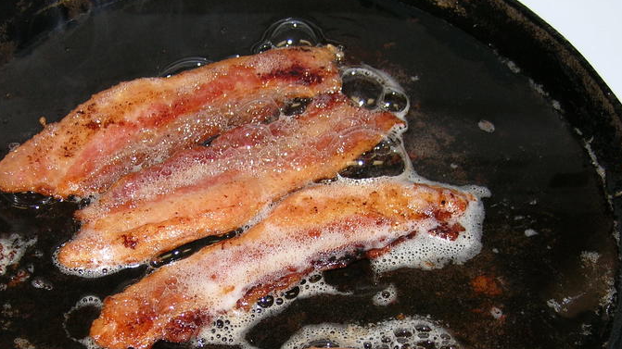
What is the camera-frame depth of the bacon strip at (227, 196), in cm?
44.0
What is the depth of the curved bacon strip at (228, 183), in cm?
44.0
